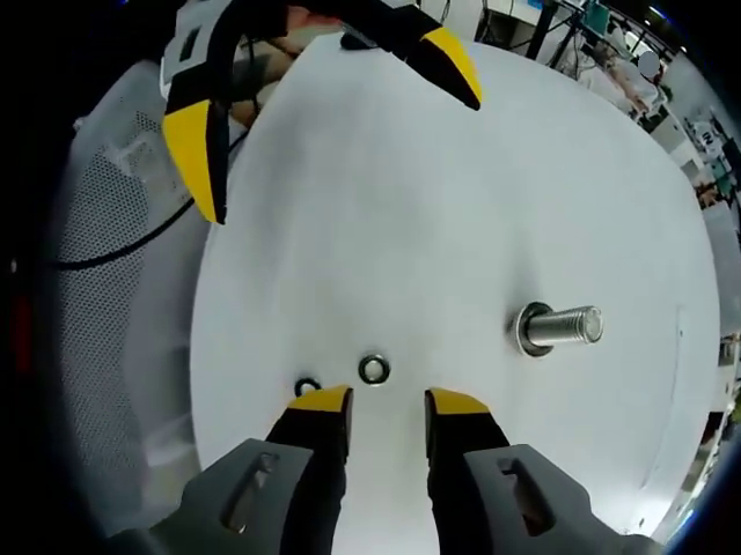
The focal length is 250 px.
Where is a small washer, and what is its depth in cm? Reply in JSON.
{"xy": [374, 369], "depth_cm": 14.2}
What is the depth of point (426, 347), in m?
0.145
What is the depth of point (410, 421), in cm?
13.5
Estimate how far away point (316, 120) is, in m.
0.187
